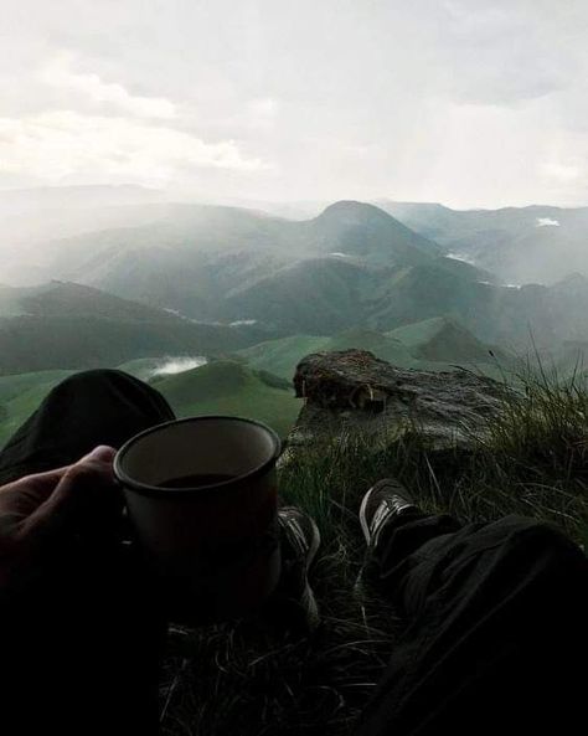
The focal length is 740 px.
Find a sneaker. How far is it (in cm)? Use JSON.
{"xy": [298, 566], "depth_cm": 113.4}
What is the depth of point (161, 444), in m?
0.79
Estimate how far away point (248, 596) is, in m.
0.77
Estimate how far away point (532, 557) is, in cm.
83.2
